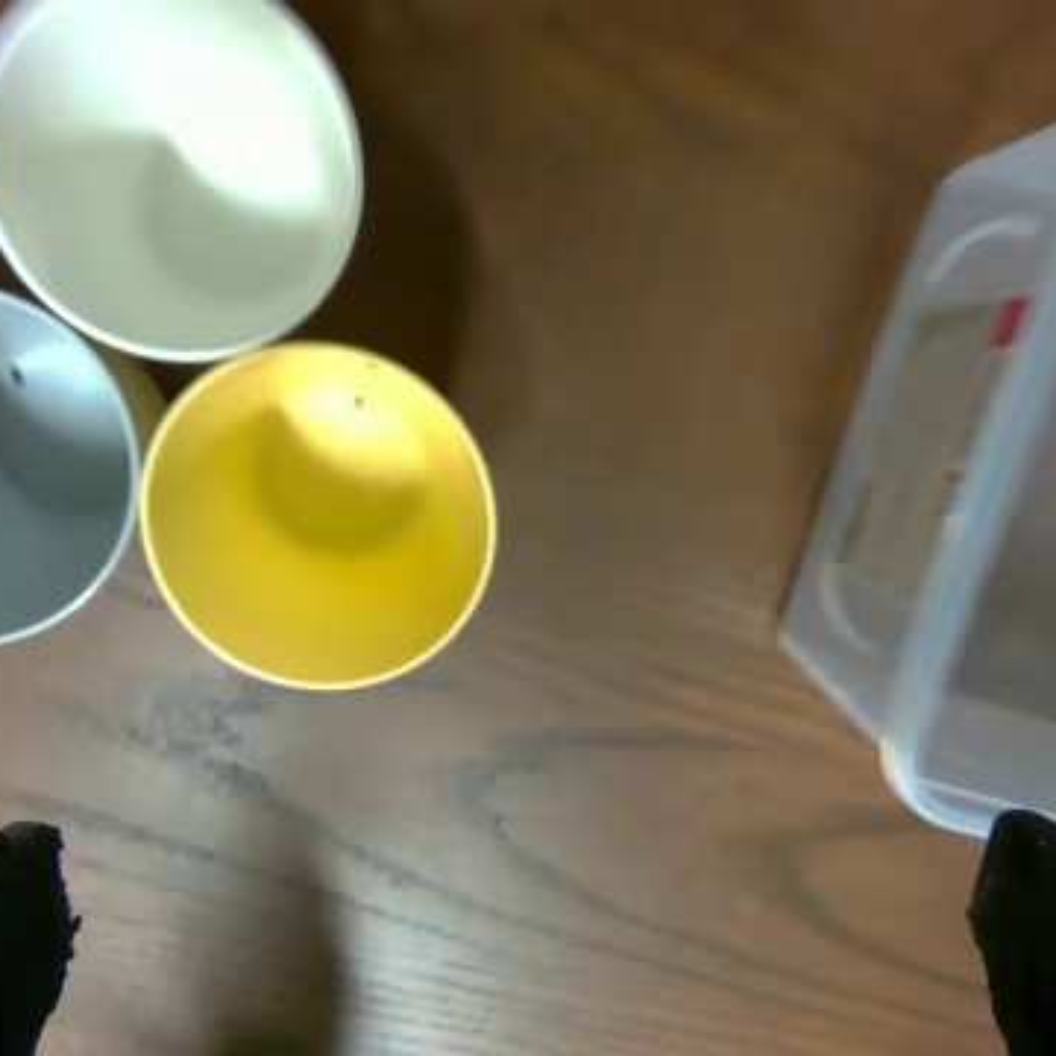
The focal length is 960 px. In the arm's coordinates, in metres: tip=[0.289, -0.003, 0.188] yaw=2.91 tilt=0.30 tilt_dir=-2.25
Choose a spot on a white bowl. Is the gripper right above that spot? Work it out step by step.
White bowl: pixel (159, 112)
Going straight down, the gripper lands at: (414, 532)
Offset right in the picture ≈ -0.059 m
Offset up in the picture ≈ 0.106 m
Picture right, in the arm's axes = (cos(yaw), sin(yaw)) = (cos(2.91), sin(2.91)) = (-0.973, 0.230)
Picture up, in the arm's axes = (-sin(yaw), cos(yaw)) = (-0.230, -0.973)
Move = offset right × picture right + offset up × picture up = -0.059 × (-0.973, 0.230) + 0.106 × (-0.230, -0.973) = (0.033, -0.117) m
Goal = tip + move = (0.289, -0.003) + (0.033, -0.117) = (0.322, -0.120) m
Length of the move = √(0.033² + (-0.117)²) = 0.122 m
Lined up (within 0.02 m)? 0.122 ≥ 0.02, so no
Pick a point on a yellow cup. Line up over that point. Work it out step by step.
Yellow cup: pixel (315, 514)
Going straight down, the gripper lands at: (414, 532)
Offset right in the picture ≈ -0.029 m
Offset up in the picture ≈ 0.004 m
Picture right, in the arm's axes = (cos(yaw), sin(yaw)) = (cos(2.91), sin(2.91)) = (-0.973, 0.230)
Picture up, in the arm's axes = (-sin(yaw), cos(yaw)) = (-0.230, -0.973)
Move = offset right × picture right + offset up × picture up = -0.029 × (-0.973, 0.230) + 0.004 × (-0.230, -0.973) = (0.027, -0.011) m
Goal = tip + move = (0.289, -0.003) + (0.027, -0.011) = (0.316, -0.014) m
Length of the move = √(0.027² + (-0.011)²) = 0.029 m
Already lined up (within 0.02 m)? 0.029 ≥ 0.02, so no
